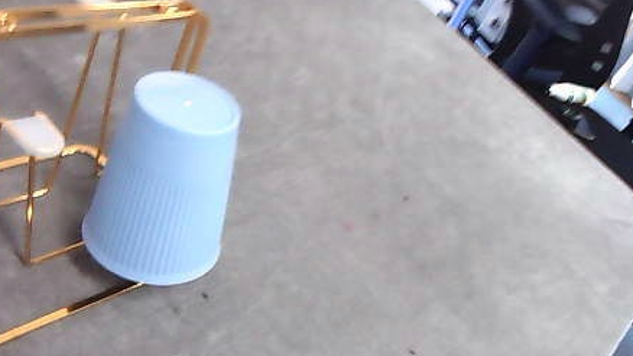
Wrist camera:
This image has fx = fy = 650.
**how long is the blue cup at pixel <155, 219>**
12.6 cm

